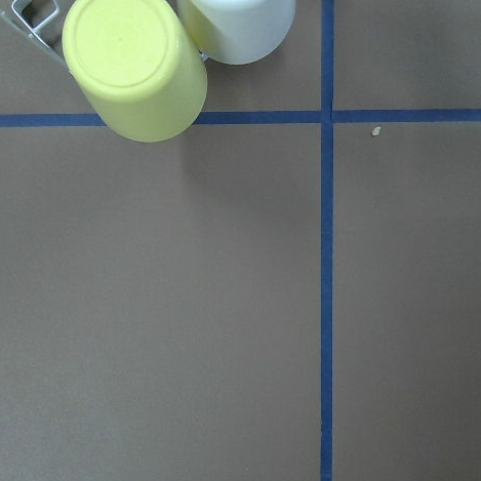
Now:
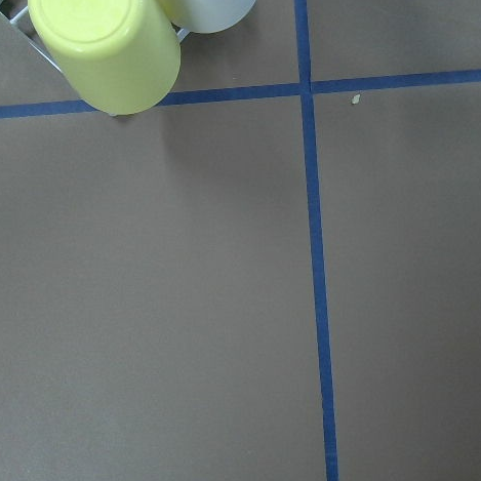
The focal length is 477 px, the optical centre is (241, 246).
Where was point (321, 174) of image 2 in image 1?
[336, 204]
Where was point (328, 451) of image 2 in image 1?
[323, 473]
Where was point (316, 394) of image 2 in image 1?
[315, 417]
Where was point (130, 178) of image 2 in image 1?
[145, 196]
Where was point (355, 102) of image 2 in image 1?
[375, 133]
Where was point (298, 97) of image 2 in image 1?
[319, 125]
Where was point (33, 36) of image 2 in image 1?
[55, 46]
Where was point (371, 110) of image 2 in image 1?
[390, 142]
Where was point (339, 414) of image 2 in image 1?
[337, 438]
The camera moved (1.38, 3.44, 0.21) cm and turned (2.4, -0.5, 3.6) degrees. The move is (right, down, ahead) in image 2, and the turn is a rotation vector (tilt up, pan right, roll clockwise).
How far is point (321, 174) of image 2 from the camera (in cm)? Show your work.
Same point in image 1: (336, 204)
Lens distortion: small
Without the rotation = (336, 204) rotated by (-2.4, 0.5, -3.6) degrees = (338, 218)
Parallax in y = 218 − 174 = 44 px
Pixels from centre = 218 − 246 = -28 px
Depth = (focal length × move down − pixels from centre × move ahead) / parallax = (477 × 3.44 − (-28) × 0.21) / 44 = (1640.88 − (-5.88)) / 44 = 1646.76 / 44 = 37.4 cm
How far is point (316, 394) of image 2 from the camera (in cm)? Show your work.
Same point in image 1: (315, 417)
Lens distortion: small
Without the rotation = (315, 417) rotated by (-2.4, 0.5, -3.6) degrees = (332, 435)
Parallax in y = 435 − 394 = 41 px
Pixels from centre = 435 − 246 = 189 px
Depth = (focal length × move down − pixels from centre × move ahead) / parallax = (477 × 3.44 − 189 × 0.21) / 41 = (1640.88 − 39.69) / 41 = 1601.19 / 41 = 39.1 cm
